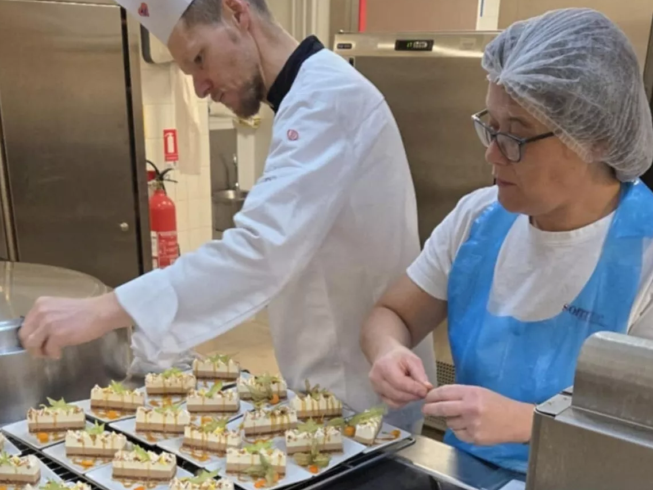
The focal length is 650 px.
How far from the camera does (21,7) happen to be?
2522mm

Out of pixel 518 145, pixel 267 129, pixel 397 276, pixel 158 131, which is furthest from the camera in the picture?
pixel 267 129

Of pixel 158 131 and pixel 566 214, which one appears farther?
pixel 158 131

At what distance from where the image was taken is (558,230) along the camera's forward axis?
1115mm

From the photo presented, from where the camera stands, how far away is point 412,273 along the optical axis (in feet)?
4.31

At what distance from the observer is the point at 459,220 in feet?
4.18

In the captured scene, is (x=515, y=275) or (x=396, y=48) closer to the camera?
(x=515, y=275)

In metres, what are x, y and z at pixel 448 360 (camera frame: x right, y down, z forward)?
(0.58, 0.56, 3.12)

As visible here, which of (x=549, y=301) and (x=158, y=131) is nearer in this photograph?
(x=549, y=301)

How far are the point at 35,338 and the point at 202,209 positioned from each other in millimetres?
2785

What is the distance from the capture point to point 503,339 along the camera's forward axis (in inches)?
44.1

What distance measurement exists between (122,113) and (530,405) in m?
2.45

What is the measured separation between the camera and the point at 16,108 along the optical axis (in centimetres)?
258

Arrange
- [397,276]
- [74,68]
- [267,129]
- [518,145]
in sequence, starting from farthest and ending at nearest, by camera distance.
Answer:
[267,129] → [74,68] → [397,276] → [518,145]

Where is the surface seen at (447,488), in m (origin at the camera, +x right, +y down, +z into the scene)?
(0.19, 0.38, 1.01)

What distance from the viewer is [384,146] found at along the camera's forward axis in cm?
133

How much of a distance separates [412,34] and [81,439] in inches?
99.8

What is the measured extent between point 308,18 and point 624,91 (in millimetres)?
2944

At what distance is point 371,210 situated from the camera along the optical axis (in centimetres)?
135

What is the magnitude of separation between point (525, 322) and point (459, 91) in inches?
82.0

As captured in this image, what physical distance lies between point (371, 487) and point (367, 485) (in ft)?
0.03

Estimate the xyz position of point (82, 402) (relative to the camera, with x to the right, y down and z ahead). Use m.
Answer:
(-0.49, 0.32, 1.28)

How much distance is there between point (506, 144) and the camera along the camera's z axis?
1.02m
